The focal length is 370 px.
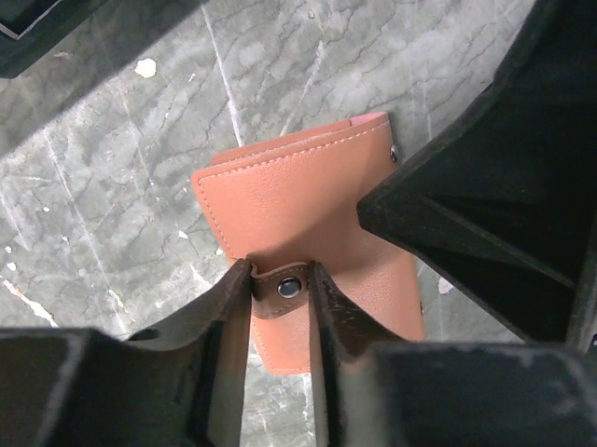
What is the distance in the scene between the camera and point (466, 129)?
0.080 m

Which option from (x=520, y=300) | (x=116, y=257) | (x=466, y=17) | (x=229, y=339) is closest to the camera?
(x=229, y=339)

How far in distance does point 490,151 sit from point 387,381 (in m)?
0.067

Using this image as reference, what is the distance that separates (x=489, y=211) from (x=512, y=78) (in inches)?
1.46

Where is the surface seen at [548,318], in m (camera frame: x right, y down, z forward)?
(0.060, 0.022, 0.087)

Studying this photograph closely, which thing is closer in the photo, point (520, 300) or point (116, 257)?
point (520, 300)

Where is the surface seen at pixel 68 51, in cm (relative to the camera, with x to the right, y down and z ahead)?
(-8.4, -6.4, 13.3)

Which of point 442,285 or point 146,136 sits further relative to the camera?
point 442,285

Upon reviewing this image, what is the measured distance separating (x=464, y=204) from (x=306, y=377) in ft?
0.450

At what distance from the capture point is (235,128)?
145 millimetres

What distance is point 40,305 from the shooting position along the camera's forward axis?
0.571 ft

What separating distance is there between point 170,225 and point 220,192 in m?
0.036

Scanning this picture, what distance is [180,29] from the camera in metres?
0.131

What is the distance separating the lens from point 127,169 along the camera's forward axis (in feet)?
0.493

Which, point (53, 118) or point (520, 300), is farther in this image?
point (53, 118)

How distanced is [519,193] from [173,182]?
12.5cm

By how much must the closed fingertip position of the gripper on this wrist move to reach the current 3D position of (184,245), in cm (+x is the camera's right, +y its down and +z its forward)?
(-5.2, -1.0, 1.5)

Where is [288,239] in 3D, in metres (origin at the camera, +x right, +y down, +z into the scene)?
(-0.003, 0.005, 0.144)

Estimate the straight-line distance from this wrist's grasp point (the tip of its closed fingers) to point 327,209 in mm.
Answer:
29

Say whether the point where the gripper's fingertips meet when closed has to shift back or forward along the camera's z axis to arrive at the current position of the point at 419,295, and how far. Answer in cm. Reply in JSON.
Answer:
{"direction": "forward", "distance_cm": 2.4}

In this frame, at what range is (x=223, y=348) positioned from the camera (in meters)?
0.064

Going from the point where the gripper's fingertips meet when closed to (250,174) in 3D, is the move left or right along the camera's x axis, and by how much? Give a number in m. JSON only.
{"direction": "left", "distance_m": 0.018}

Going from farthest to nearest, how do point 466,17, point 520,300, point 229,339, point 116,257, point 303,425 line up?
point 303,425 > point 116,257 > point 466,17 > point 520,300 > point 229,339

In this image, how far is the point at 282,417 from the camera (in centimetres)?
20.6

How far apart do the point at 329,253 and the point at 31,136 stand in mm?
128

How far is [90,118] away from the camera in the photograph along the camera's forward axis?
0.466 feet

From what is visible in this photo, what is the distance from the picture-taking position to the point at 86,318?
0.178m
